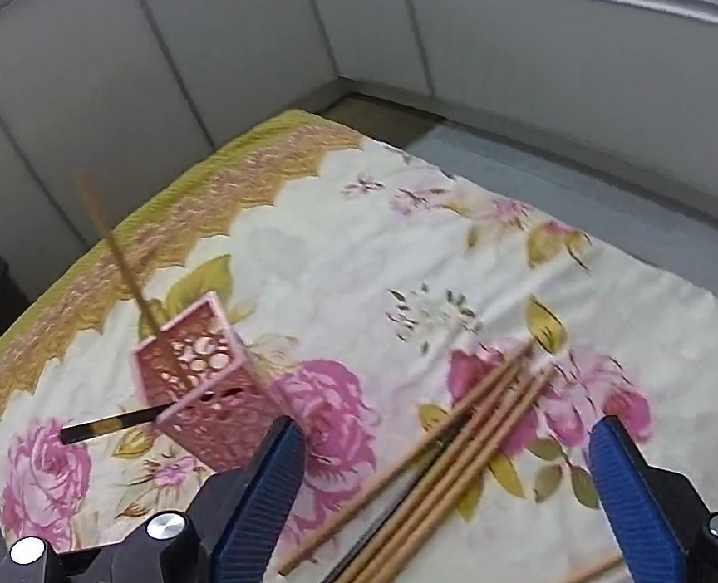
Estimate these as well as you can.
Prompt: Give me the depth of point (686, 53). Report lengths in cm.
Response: 54.5

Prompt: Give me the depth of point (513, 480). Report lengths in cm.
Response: 28.8

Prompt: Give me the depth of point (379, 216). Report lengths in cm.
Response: 50.0

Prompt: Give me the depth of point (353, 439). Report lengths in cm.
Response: 34.8

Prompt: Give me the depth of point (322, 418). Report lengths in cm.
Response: 36.9

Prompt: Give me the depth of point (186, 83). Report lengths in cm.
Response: 111.6

